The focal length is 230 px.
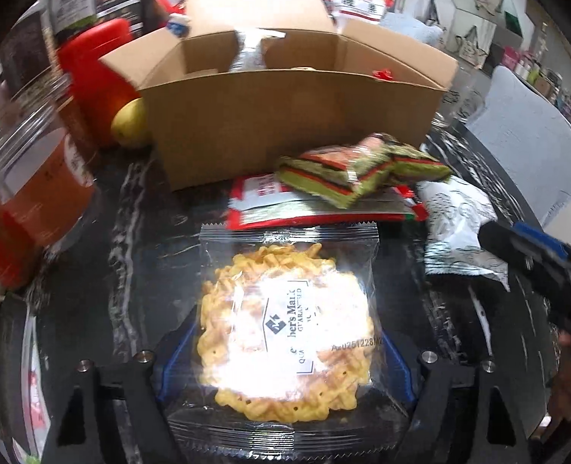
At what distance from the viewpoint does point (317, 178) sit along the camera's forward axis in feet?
0.41

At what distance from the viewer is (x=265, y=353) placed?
81 mm

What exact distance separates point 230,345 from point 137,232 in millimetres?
116

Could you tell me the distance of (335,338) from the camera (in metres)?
0.09

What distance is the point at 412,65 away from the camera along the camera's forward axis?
166 mm

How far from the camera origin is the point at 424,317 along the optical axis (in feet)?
0.40

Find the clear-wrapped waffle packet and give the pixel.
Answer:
(286, 346)

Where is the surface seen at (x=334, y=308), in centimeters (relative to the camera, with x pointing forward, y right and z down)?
(9.4, 2.1, 3.2)

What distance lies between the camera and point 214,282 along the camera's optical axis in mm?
103

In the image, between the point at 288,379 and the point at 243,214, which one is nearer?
the point at 288,379

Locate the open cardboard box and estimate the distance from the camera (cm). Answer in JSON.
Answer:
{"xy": [286, 117], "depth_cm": 13.7}

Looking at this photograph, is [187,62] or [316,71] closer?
[316,71]

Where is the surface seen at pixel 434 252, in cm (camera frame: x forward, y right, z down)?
(11.6, 8.7, 1.1)

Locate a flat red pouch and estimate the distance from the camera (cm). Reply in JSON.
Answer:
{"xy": [316, 208], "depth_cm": 13.8}

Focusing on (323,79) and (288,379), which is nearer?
(288,379)

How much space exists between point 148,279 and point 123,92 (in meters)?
0.21

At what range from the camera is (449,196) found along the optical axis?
0.13 metres

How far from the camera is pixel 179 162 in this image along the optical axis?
0.486ft

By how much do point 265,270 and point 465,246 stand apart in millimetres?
118

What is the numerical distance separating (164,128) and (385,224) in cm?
16.5

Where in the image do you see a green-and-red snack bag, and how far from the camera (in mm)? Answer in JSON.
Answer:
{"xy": [358, 174], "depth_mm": 105}

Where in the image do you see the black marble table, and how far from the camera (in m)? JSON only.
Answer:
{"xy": [115, 277], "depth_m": 0.125}
